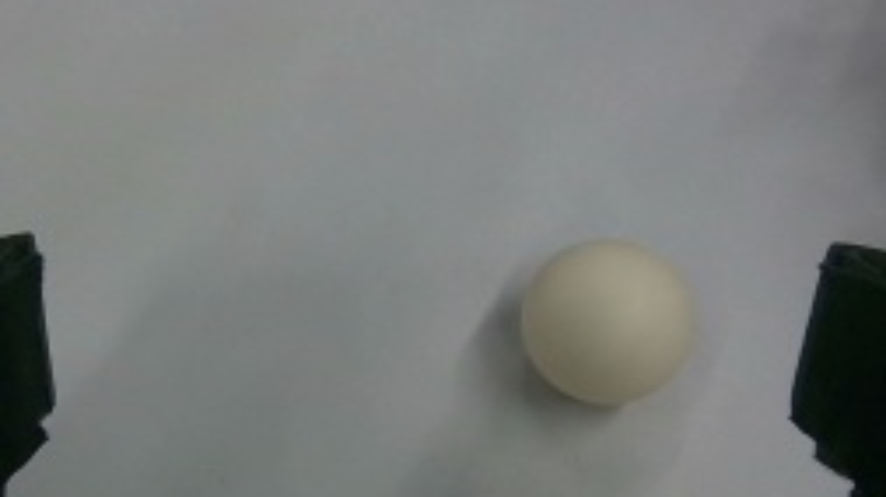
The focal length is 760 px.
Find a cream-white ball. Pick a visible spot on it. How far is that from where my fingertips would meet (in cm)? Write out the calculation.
Where the fingertips would meet: pixel (414, 288), depth ≈ 11.4 cm
Cream-white ball: pixel (604, 309), depth ≈ 17.1 cm
Ahead = object depth − fingertip depth = 17.1 − 11.4 = 5.7 cm
Right of the fingertips ≈ 4.7 cm
Down from the fingertips ≈ 0.8 cm
Straight-line distance = √(ahead² + right² + down²) = √(5.7² + 4.7² + 0.8²) = 7.4 cm
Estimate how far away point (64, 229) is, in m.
0.229
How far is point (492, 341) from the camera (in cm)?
20.6
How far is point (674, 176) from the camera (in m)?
0.237
